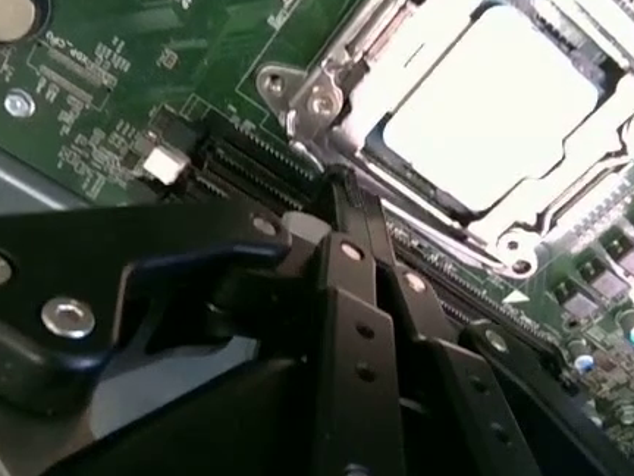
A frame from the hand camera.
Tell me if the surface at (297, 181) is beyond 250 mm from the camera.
No

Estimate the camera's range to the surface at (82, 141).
Approx. 163 mm

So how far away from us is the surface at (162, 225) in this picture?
Approx. 101 mm

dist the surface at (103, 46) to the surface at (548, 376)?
Approx. 132 mm

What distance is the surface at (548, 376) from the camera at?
Approx. 117 mm

